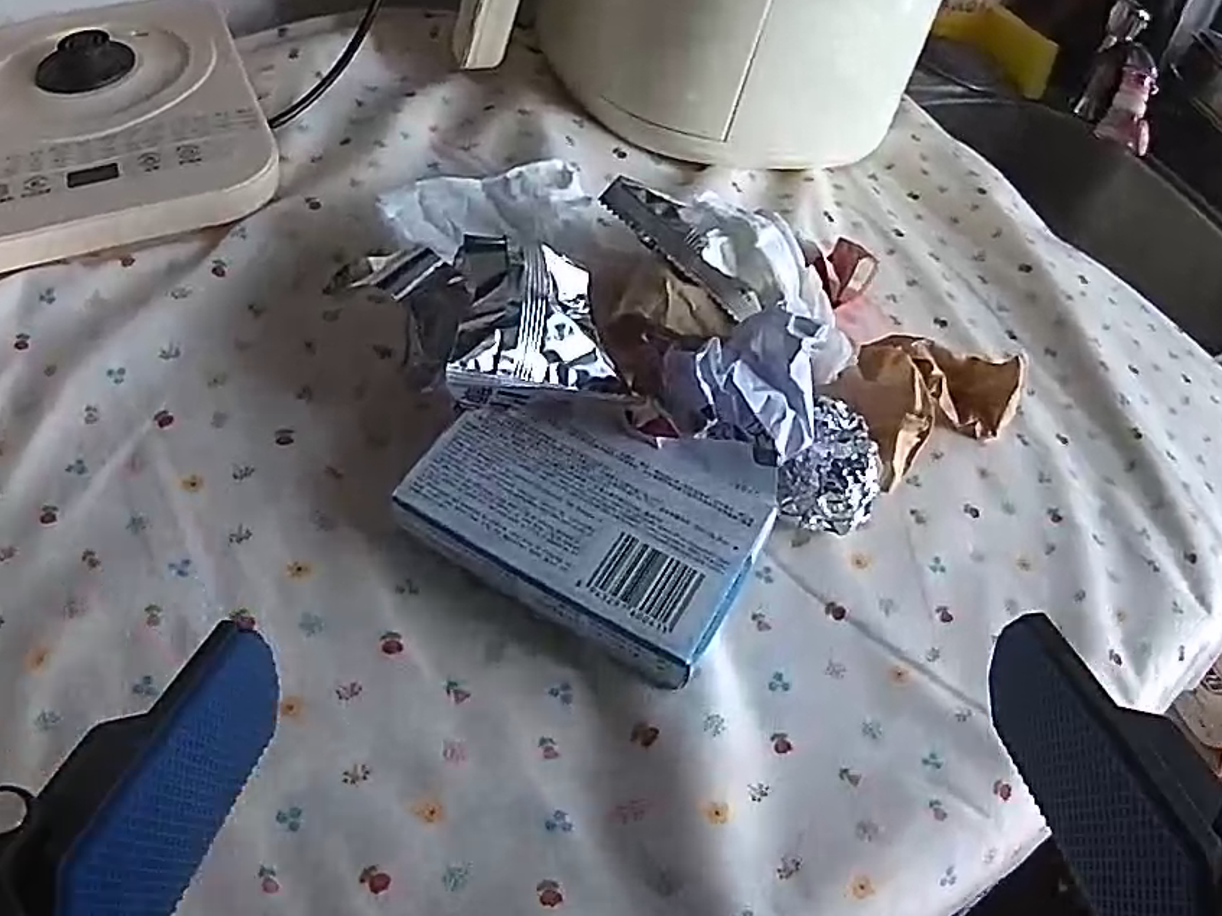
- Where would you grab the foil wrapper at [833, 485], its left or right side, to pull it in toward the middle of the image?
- left
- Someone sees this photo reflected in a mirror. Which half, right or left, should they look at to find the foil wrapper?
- left
